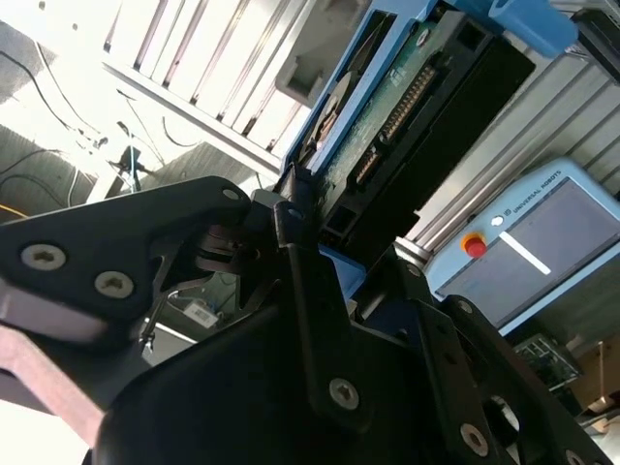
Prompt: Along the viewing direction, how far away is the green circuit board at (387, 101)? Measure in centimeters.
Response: 11.7 cm

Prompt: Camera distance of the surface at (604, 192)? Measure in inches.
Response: 21.4 in

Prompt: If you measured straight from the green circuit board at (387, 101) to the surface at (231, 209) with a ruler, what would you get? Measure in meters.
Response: 0.057 m

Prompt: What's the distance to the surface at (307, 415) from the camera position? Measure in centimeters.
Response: 6.2 cm

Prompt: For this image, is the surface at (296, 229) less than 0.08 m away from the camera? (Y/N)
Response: N

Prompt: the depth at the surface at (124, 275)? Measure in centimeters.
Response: 7.1 cm

